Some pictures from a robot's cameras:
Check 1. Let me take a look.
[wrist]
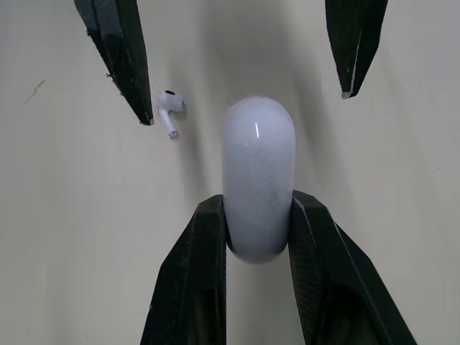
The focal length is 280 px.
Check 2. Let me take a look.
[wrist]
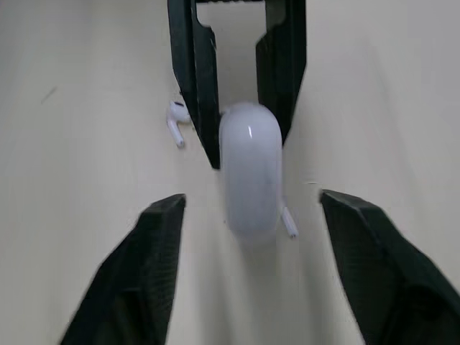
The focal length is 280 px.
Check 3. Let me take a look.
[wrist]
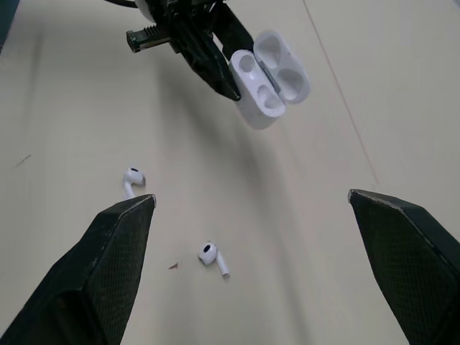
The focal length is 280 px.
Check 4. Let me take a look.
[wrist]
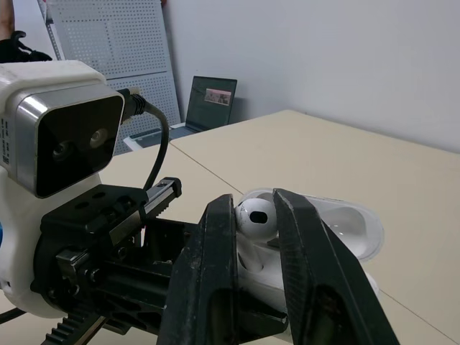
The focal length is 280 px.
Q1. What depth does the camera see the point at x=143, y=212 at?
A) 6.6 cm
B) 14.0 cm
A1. B

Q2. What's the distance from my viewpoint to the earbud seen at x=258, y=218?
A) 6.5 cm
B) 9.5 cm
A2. B

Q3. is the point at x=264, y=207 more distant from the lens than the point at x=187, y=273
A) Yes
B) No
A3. A

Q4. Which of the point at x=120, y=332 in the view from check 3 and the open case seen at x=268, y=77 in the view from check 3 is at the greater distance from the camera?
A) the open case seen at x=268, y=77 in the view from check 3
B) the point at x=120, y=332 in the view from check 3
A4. A

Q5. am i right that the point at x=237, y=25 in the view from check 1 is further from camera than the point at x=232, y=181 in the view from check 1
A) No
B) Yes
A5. B

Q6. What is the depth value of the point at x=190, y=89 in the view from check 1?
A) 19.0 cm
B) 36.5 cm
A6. A

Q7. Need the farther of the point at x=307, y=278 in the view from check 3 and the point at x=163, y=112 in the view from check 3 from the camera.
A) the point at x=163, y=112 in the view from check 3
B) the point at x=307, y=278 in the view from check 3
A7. A

